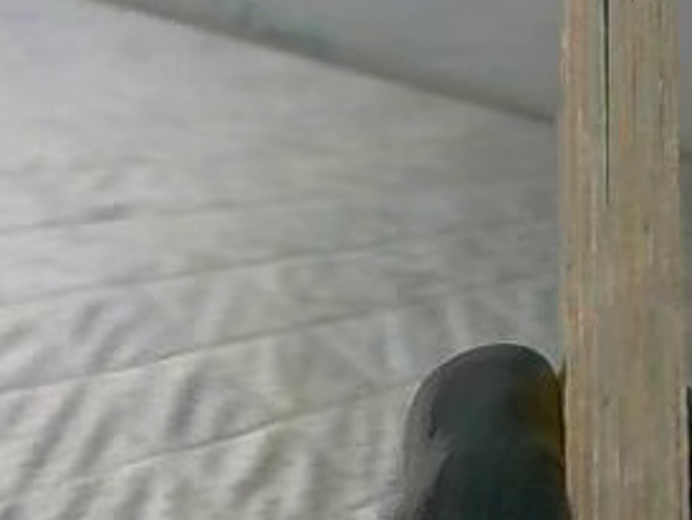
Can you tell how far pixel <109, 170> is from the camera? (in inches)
41

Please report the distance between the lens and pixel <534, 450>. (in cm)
7

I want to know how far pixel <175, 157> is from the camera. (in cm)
109

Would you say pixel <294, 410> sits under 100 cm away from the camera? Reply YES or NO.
YES.

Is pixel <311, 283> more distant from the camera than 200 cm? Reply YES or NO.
NO.

